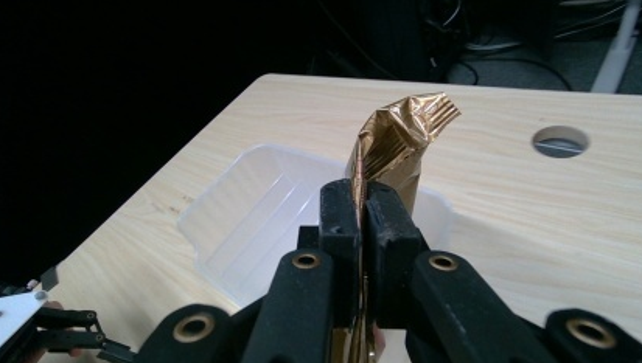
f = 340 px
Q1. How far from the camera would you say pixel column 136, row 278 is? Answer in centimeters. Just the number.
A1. 44

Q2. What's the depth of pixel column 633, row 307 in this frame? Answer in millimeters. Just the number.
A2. 236

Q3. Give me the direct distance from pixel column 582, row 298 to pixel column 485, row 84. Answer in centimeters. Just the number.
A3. 125

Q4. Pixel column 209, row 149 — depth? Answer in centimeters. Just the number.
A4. 58

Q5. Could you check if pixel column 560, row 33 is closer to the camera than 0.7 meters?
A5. no

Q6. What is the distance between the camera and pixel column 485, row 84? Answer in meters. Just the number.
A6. 1.31

